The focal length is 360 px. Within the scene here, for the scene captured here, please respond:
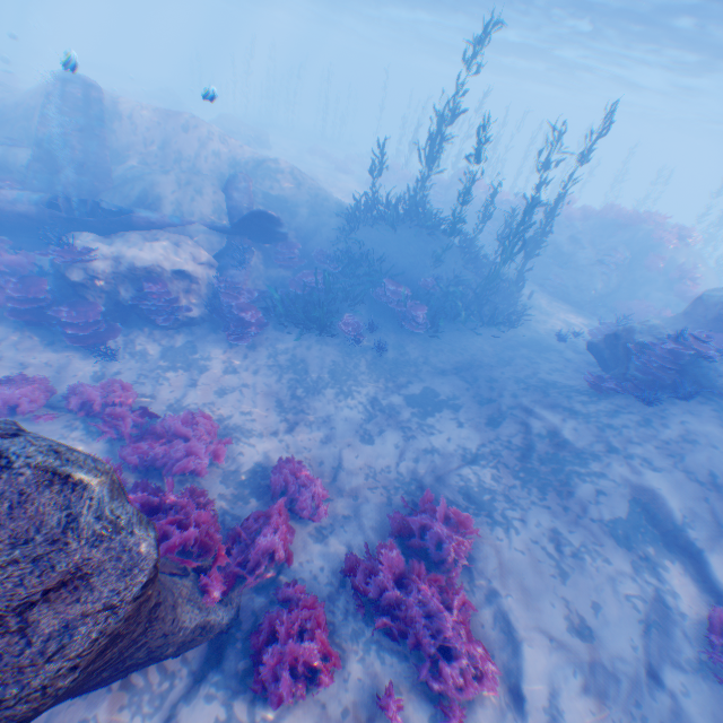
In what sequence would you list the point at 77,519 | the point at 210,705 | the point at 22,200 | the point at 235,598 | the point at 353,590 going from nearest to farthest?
the point at 77,519 → the point at 210,705 → the point at 235,598 → the point at 353,590 → the point at 22,200

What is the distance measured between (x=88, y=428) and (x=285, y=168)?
13574 mm

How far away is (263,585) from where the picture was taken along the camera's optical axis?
5.74 metres

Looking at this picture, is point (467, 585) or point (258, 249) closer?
point (467, 585)

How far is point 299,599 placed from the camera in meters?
5.15

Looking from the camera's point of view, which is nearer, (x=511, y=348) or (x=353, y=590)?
(x=353, y=590)

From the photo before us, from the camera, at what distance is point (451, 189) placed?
23938mm

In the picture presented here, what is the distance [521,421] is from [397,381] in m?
3.71

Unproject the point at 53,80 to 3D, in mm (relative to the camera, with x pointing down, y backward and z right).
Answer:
(-10720, -13805, -11756)

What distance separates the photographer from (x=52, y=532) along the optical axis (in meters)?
3.12

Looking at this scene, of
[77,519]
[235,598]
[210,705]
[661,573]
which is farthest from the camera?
[661,573]

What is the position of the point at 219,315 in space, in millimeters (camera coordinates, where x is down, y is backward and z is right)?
(-1530, -12086, -4740)

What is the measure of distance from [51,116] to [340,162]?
25.4m

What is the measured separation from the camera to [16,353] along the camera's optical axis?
9359 mm

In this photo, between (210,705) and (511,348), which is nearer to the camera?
(210,705)

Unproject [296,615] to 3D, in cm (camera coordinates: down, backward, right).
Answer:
(354, -505, -91)

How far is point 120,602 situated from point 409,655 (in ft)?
13.1

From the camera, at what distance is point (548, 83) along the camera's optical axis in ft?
154

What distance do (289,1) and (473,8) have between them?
30.7 metres

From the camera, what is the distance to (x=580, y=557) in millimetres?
6520

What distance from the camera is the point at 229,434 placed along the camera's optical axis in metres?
9.03

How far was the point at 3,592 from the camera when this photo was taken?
2824mm

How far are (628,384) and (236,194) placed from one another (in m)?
14.2
